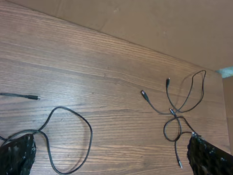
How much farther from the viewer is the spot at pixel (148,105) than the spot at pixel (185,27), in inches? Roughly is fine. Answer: 3 inches.
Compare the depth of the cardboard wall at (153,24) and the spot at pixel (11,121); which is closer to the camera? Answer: The spot at pixel (11,121).
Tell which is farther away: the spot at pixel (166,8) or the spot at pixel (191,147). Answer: The spot at pixel (166,8).
